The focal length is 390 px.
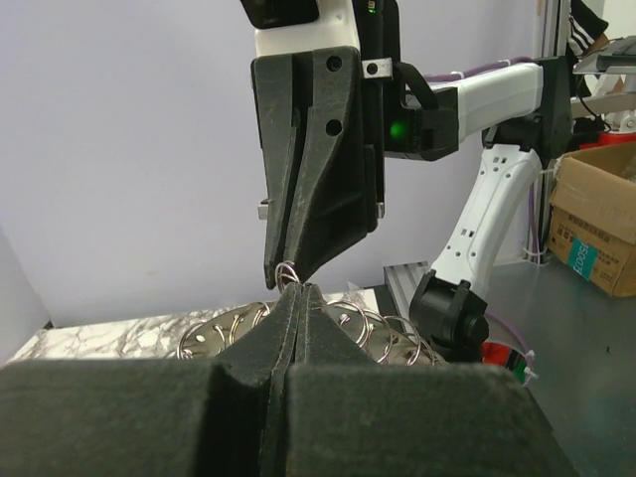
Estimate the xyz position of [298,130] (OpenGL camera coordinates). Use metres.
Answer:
(-0.011, 0.056, -0.193)

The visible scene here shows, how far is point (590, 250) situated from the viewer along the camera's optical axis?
25.73 inches

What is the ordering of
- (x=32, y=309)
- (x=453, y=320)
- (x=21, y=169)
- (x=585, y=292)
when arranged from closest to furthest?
(x=453, y=320) → (x=585, y=292) → (x=21, y=169) → (x=32, y=309)

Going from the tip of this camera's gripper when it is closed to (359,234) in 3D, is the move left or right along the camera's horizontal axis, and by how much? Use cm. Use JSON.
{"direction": "right", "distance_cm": 2.8}

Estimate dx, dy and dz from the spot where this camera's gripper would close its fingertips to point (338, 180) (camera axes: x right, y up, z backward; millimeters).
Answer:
(15, 51, -50)

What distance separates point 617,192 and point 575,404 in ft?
1.047

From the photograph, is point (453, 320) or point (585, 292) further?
point (585, 292)

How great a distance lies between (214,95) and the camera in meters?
0.664

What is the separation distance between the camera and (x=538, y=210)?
72.9 centimetres

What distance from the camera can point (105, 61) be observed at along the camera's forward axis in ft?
2.088

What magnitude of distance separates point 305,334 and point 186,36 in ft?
2.202

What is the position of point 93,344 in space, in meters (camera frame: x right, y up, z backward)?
(-0.432, -0.192, -0.734)

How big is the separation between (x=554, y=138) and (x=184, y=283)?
707 mm

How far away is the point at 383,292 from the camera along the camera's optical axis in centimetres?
76.5

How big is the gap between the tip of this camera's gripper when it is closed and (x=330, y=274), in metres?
0.684

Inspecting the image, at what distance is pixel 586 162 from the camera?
68.4 centimetres

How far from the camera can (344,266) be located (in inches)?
32.48

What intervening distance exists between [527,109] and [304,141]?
1.188 ft

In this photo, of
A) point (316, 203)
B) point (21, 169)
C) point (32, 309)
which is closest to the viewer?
point (316, 203)

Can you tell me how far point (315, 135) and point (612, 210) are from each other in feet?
1.967

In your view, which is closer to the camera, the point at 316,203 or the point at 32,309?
the point at 316,203

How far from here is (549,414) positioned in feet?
1.521

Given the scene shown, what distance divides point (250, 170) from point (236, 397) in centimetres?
70.6

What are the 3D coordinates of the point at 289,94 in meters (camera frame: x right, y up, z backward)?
(-0.015, 0.073, -0.192)

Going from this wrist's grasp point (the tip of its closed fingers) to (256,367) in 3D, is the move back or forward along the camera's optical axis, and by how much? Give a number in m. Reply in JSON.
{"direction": "back", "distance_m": 0.076}

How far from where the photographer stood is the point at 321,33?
191 millimetres

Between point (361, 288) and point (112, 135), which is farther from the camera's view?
point (361, 288)
